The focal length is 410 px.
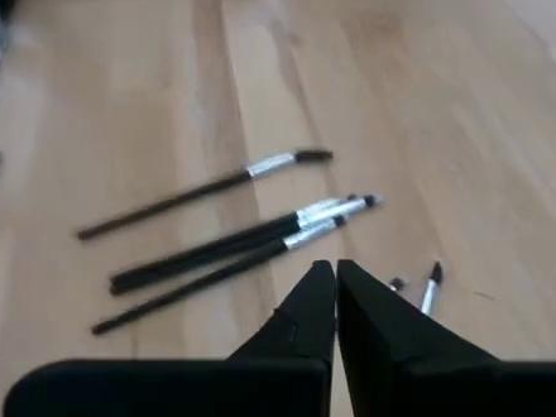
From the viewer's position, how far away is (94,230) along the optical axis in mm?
237

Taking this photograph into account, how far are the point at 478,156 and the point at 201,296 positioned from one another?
183mm

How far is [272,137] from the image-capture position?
0.875 feet

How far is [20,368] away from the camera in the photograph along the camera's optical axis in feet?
0.65

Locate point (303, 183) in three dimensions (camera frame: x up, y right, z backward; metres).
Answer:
(0.015, 0.016, -0.244)

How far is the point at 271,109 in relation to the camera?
11.05 inches

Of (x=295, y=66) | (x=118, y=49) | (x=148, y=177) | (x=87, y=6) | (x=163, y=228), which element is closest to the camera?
(x=163, y=228)

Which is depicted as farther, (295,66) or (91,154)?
(295,66)

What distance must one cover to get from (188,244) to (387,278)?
0.11m

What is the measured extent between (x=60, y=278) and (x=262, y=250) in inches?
4.32

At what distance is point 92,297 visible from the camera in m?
0.21

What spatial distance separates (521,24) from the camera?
313 mm

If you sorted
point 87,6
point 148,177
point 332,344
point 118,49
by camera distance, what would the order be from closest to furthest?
point 332,344, point 148,177, point 118,49, point 87,6

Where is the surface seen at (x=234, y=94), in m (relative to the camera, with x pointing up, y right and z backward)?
(0.081, -0.031, -0.292)

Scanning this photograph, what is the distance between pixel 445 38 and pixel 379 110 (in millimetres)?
97

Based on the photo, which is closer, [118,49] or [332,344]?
[332,344]

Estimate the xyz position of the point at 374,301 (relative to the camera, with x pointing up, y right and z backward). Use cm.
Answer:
(-1.8, 1.8, -7.8)

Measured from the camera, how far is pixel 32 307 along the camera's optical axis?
0.21 meters

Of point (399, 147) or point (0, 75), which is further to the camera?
point (0, 75)

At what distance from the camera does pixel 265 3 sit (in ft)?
1.16

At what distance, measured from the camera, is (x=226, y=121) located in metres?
0.28

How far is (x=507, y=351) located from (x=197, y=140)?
21.1 cm

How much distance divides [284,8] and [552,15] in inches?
8.54
